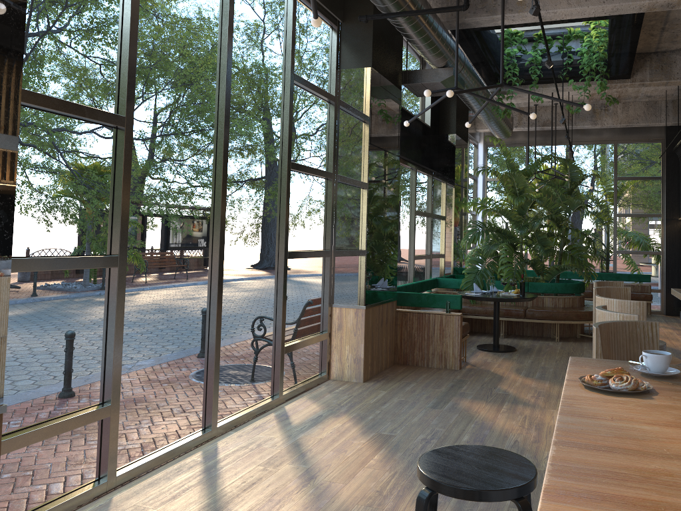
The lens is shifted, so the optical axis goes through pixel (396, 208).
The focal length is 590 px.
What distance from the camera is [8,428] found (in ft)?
9.32

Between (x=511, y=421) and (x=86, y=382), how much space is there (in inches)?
126

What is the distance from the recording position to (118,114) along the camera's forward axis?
3.41 meters

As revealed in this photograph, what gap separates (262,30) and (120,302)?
8.56ft

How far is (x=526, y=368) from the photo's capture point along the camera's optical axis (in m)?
6.89

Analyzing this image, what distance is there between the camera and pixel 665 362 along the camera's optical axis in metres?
1.91

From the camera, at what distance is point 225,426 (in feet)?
14.5

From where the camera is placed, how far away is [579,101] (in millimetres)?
12371

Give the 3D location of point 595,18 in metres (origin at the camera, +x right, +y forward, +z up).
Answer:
(2.26, 6.74, 2.17)

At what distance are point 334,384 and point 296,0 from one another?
12.3 ft

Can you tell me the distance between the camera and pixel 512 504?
10.9ft

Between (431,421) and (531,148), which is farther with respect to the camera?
(531,148)

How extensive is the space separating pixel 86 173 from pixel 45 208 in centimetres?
32

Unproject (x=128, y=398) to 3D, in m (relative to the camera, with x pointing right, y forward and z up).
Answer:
(-1.62, 3.58, -1.16)

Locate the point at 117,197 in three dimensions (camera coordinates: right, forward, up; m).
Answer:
(-1.63, 3.45, 0.06)

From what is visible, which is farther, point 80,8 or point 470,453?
point 80,8

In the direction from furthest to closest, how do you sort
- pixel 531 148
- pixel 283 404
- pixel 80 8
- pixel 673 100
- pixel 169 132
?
pixel 531 148 → pixel 673 100 → pixel 283 404 → pixel 169 132 → pixel 80 8

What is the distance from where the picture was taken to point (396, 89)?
22.9 ft

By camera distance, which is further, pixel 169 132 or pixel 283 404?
pixel 283 404

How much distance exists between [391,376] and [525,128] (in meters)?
8.08

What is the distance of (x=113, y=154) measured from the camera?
11.3 feet

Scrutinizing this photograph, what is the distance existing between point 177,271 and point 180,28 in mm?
1645

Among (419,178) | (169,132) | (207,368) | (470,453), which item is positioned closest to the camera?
(470,453)
